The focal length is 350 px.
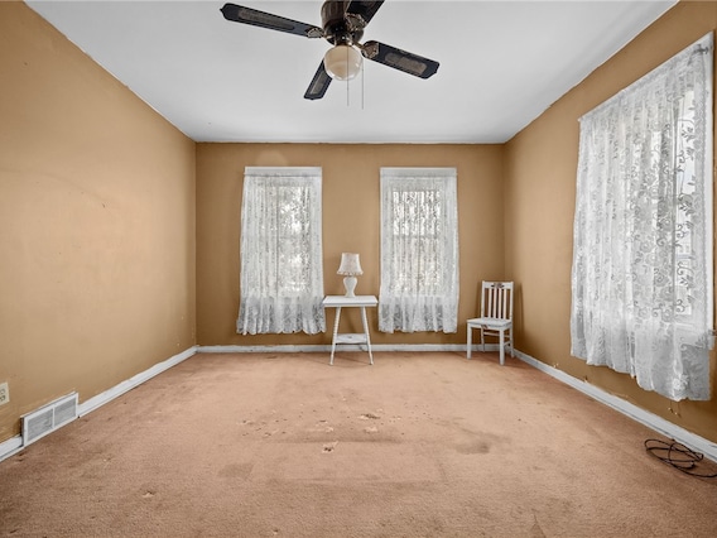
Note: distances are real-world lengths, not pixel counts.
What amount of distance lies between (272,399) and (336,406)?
20.7 inches

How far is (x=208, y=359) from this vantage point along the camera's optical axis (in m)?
3.98

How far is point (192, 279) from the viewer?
13.9 feet

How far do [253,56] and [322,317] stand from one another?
8.98 ft

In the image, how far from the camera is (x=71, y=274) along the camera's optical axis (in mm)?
2376

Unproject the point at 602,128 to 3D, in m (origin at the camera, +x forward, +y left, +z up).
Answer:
(2.61, -1.78, 1.03)

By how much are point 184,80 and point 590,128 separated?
3.25 metres

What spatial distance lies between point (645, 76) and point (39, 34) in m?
3.75

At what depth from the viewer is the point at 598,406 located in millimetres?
2608

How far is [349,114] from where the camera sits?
3.53m

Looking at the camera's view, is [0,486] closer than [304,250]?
Yes

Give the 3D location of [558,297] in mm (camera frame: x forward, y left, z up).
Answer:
(3291, -1841, -262)

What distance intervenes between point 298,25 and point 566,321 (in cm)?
307

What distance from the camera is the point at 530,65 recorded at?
2.73 meters

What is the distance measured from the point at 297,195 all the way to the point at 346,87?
5.13 feet

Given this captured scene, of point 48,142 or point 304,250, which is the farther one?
point 304,250

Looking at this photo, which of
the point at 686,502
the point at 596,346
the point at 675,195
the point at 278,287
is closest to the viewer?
the point at 686,502

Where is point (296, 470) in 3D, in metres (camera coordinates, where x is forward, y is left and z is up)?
(1.76, 0.31, -1.01)

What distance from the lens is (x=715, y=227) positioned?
1869 millimetres

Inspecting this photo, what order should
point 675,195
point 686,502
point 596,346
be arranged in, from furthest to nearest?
point 596,346 → point 675,195 → point 686,502

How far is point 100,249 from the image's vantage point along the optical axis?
8.73 feet

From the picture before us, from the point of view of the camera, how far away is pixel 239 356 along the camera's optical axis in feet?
13.5
